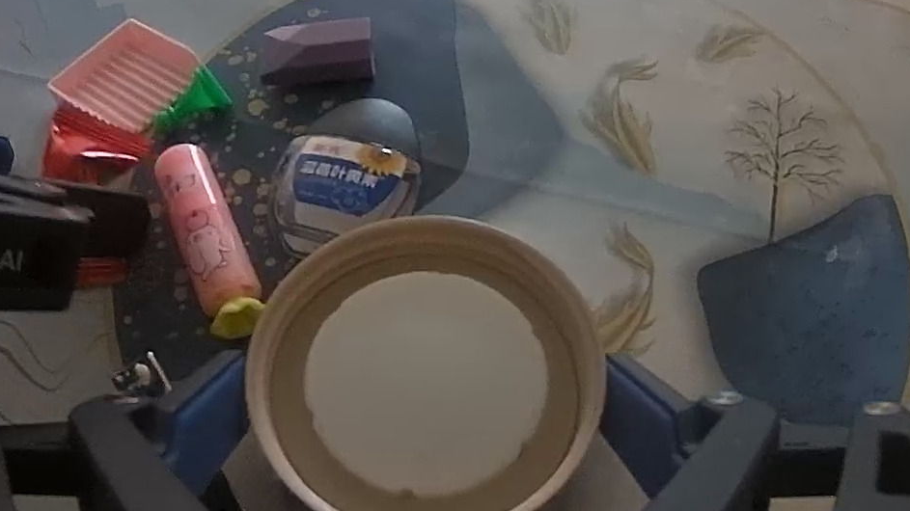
[request] how far apart the purple block near (333, 50) and the blue label near (338, 185)
[reply] 5.6 cm
[request] How wide does the purple block measure?
[reply] 2.1 cm
[request] The purple block — real length?
[reply] 3.6 cm
[request] Which has the larger distance to the camera, the purple block or the pink cylinder?
[reply] the purple block
[request] Estimate depth: the blue label near (338, 185).
[reply] 18.9 cm
